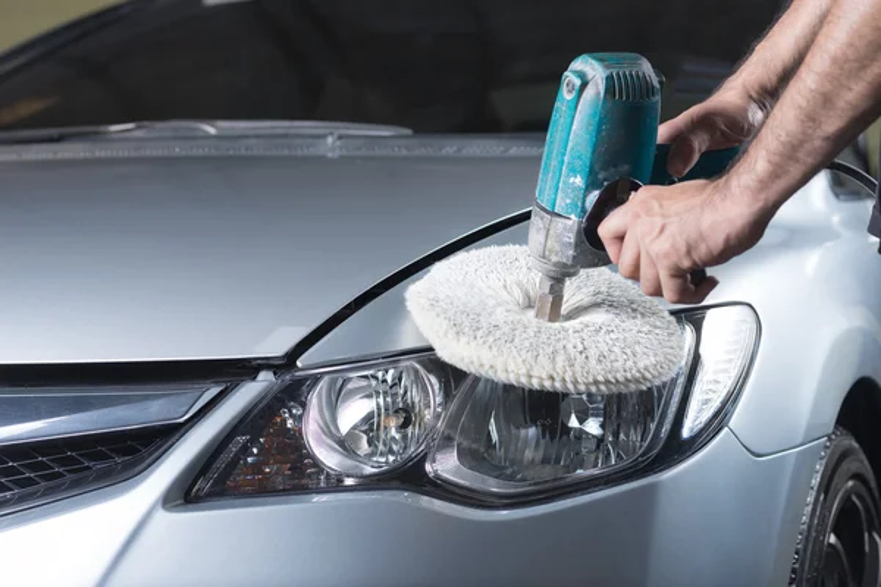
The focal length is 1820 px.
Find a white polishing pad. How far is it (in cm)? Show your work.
Pixel: (541, 348)
Edge pixels: (405, 295), (682, 354)
Size in pixels = sqrt((682 - 405)^2 + (354 - 295)^2) = 283 px
Physical size: about 22.5 cm
Depth = focal length * physical size / size in pixels = 1820 * 22.5 / 283 = 144.7 cm
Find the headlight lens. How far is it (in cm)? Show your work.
Pixel: (476, 424)
Edge pixels: (212, 460), (736, 394)
Size in pixels = sqrt((736 - 212)^2 + (460 - 394)^2) = 528 px
Physical size: about 44.3 cm
Depth = focal length * physical size / size in pixels = 1820 * 44.3 / 528 = 152.7 cm
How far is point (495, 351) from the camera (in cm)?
139.7
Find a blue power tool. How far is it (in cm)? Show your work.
Pixel: (596, 165)
Edge pixels: (538, 314), (640, 56)
Size in pixels = sqrt((640 - 538)^2 + (314 - 56)^2) = 277 px
Physical size: about 21.3 cm
Depth = focal length * physical size / size in pixels = 1820 * 21.3 / 277 = 139.9 cm
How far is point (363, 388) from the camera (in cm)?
153.4
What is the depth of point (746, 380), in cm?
157.5
